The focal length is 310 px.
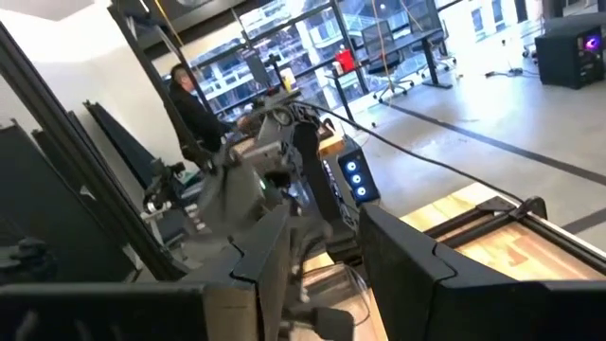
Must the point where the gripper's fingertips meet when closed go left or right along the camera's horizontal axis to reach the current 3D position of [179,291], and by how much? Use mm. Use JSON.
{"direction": "left", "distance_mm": 24}

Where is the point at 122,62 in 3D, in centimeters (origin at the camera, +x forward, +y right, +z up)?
(418.9, -244.6, 143.3)

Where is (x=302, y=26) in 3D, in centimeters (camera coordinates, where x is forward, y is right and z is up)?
(469.8, 1.6, 216.2)

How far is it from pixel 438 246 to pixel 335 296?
2.252 ft

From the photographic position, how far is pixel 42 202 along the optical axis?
8.483 feet

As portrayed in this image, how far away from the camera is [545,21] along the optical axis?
123.59 inches

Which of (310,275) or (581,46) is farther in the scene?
(581,46)

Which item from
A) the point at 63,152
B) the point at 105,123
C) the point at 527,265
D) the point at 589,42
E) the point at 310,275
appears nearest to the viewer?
the point at 63,152

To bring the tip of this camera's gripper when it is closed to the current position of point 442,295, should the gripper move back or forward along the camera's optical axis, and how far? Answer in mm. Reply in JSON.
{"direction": "back", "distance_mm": 52}

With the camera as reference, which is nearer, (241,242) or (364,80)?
(241,242)

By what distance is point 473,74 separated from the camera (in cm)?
433.9

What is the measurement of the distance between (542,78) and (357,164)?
7.732ft

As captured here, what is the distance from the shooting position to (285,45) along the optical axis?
15.650 ft

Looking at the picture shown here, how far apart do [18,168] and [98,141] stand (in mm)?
1140

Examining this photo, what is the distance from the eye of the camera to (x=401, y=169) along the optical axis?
289.7cm

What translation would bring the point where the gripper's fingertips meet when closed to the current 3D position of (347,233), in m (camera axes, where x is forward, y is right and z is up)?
(0.526, 0.083, -0.116)

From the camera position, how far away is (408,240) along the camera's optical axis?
7.7cm

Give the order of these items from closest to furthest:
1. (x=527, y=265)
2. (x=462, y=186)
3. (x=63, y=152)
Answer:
(x=63, y=152), (x=527, y=265), (x=462, y=186)

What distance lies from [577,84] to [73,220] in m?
4.740

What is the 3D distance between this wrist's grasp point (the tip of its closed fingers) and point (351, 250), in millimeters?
569

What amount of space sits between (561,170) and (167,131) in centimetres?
433.6

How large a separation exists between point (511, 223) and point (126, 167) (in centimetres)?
405.4

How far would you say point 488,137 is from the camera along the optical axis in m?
2.735

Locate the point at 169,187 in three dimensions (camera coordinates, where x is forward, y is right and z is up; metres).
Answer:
(1.758, -0.756, -0.110)

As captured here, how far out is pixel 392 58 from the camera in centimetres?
473.8

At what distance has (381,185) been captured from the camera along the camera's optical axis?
2809mm

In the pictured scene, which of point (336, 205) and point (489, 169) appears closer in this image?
point (336, 205)
